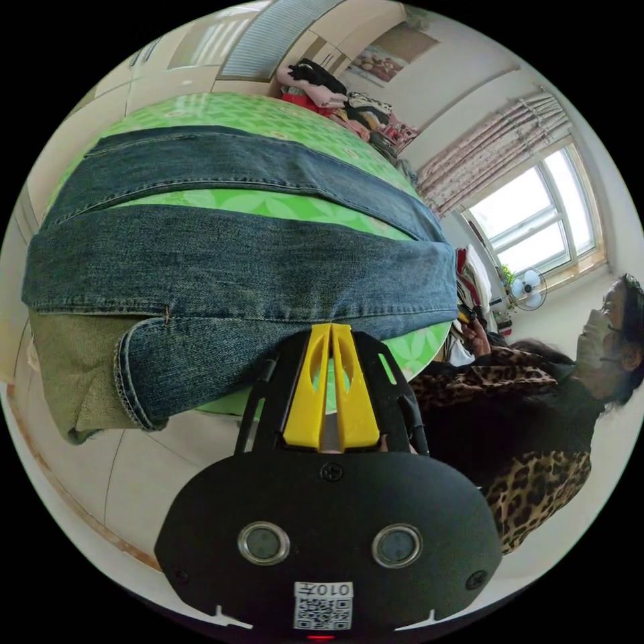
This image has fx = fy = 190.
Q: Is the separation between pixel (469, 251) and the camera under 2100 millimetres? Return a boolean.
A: True
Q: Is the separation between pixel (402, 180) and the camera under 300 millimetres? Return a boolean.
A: False
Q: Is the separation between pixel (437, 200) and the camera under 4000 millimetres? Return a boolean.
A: True
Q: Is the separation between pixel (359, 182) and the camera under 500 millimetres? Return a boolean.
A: True
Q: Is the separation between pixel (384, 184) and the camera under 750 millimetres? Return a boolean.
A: True
